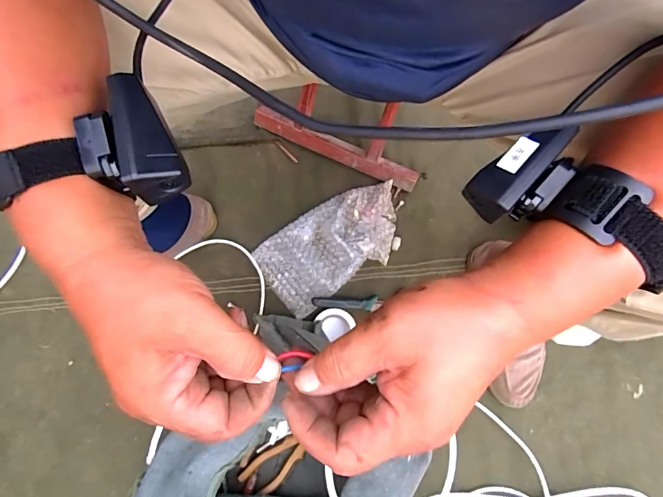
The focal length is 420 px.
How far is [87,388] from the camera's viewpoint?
2.274ft

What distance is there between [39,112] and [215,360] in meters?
0.157

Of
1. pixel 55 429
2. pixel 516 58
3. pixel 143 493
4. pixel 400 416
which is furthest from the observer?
pixel 55 429

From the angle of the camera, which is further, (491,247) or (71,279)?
(491,247)

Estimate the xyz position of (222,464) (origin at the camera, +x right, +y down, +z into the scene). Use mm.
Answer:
(-134, 267, 518)

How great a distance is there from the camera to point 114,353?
202mm

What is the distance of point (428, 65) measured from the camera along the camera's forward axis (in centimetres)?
31.0

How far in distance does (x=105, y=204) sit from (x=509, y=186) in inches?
8.86

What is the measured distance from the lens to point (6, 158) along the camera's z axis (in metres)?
0.207

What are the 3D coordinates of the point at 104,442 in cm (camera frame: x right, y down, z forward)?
(-36.2, 30.9, 66.9)

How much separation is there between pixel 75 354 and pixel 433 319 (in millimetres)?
705

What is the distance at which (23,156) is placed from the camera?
0.691 feet

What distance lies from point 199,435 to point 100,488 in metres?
0.589

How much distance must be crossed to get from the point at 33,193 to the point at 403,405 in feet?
0.693

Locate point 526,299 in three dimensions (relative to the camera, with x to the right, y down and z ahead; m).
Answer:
(0.099, 0.026, 0.213)

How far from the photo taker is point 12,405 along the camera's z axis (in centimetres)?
68.4

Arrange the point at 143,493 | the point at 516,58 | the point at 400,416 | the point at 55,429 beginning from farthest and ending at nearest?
the point at 55,429
the point at 143,493
the point at 516,58
the point at 400,416

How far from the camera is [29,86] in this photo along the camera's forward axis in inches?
8.46

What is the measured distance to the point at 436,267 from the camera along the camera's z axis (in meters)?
0.720

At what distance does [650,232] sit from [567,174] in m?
0.053

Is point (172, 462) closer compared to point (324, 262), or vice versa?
point (172, 462)

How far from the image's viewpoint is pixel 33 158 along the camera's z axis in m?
0.212

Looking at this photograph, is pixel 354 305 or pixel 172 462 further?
pixel 354 305
